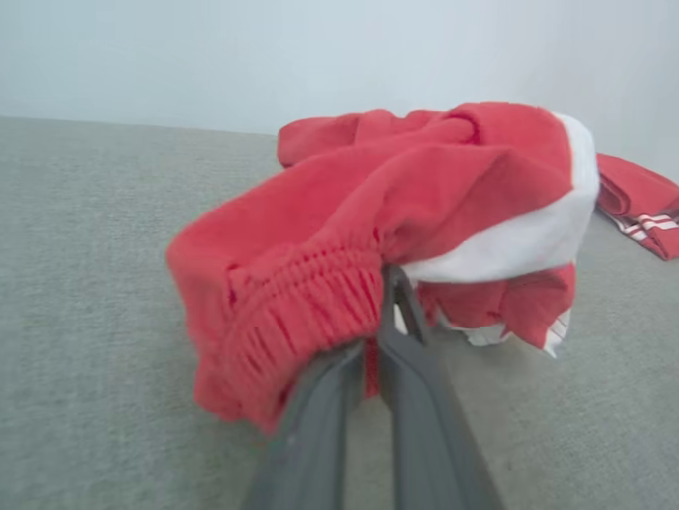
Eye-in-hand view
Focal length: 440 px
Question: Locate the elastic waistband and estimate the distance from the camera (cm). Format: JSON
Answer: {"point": [293, 302], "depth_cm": 8.9}

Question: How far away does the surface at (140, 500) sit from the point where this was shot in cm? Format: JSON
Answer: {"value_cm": 13.2}

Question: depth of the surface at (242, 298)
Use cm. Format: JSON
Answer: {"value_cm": 9.4}

